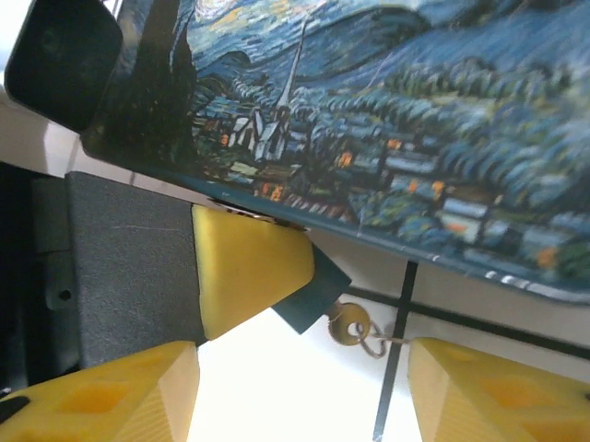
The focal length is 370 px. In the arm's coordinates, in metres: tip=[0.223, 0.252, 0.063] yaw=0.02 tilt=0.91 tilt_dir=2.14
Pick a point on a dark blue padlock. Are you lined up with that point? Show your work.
Dark blue padlock: pixel (312, 301)
Spot straight below the gripper: (379, 349)
Gap right in the image ≈ -0.007 m
Gap up in the image ≈ 0.015 m
Image right, in the arm's axes = (cos(yaw), sin(yaw)) = (cos(0.02), sin(0.02)) = (1.000, 0.020)
Image up, in the arm's axes = (-sin(yaw), cos(yaw)) = (-0.020, 1.000)
Move = gap right * image right + gap up * image up = -0.007 * (1.000, 0.020) + 0.015 * (-0.020, 1.000) = (-0.007, 0.015) m
Goal = tip + move = (0.223, 0.252) + (-0.007, 0.015) = (0.216, 0.267) m
Distance to move = sqrt((-0.007)^2 + 0.015^2) = 0.017 m
Lined up (within 0.02 m)? 0.017 < 0.02, so yes
